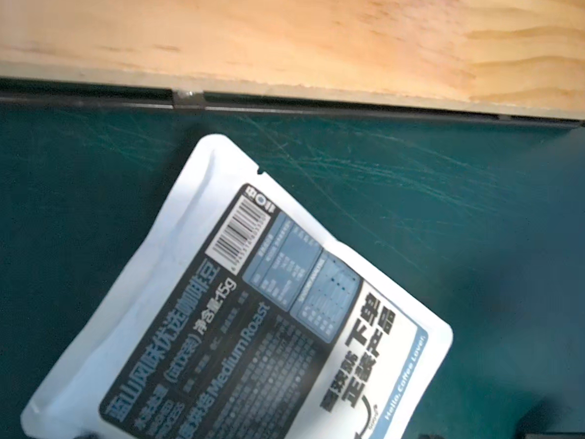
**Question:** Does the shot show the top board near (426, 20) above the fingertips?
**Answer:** Yes.

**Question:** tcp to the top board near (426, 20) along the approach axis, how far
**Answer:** About 9.0 cm.

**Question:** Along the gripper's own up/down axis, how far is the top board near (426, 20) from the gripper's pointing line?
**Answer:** Up 10.4 cm.

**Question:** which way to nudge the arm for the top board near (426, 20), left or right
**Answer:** Right.

